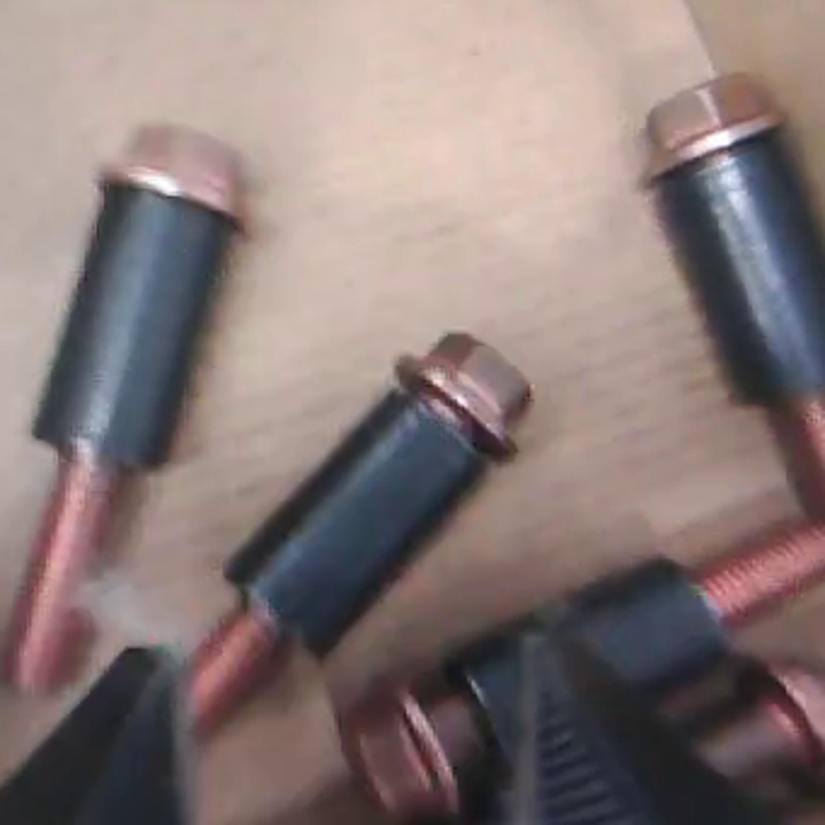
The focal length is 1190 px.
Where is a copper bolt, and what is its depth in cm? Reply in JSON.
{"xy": [47, 630], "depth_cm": 14.5}
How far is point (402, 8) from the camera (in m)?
0.171
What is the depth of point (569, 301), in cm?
16.7
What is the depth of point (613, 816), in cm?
8.5
